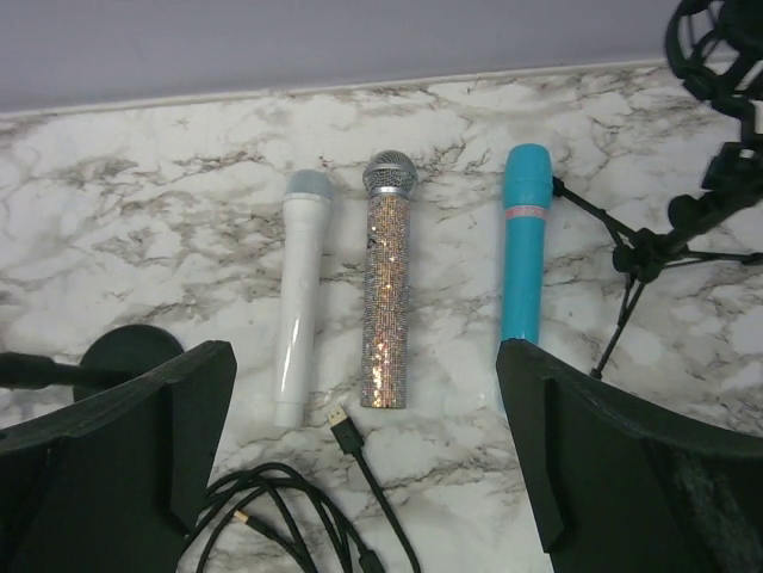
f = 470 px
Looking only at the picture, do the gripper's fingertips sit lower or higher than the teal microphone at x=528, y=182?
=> lower
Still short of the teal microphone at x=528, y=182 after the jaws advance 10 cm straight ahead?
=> yes
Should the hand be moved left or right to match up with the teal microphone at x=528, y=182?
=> right
